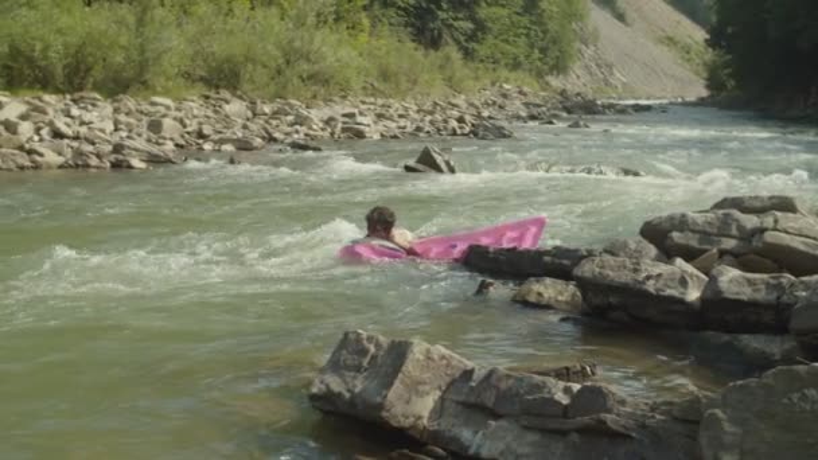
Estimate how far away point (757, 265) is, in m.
7.062
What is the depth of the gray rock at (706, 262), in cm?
716.8
